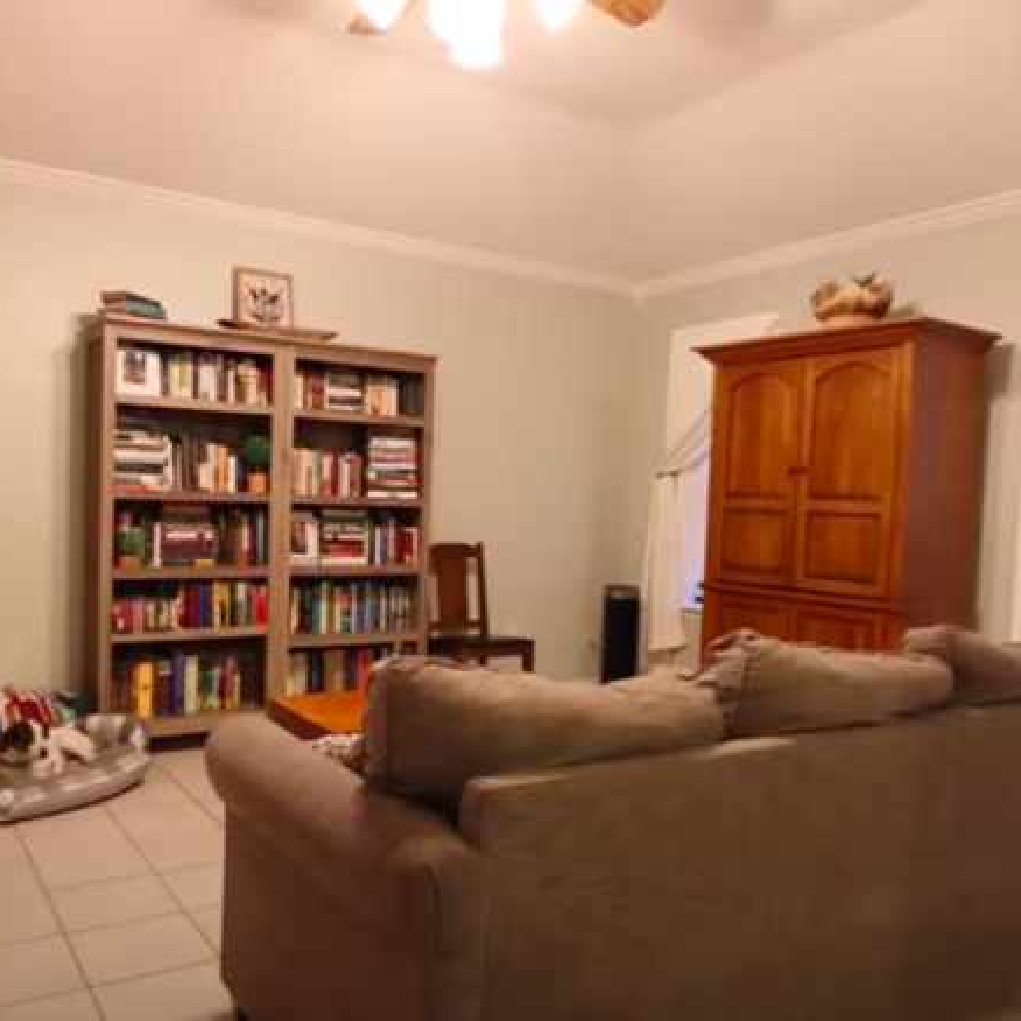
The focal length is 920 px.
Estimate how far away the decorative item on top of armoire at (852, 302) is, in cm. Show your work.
Opposite edges: (809, 306), (894, 292)
Actual span ≈ 35.8 cm
Span in pixels = sqrt((894 - 809)^2 + (306 - 292)^2) = 86 px
Depth = focal length * actual span / span in pixels = 920 * 35.8 / 86 = 383.0 cm
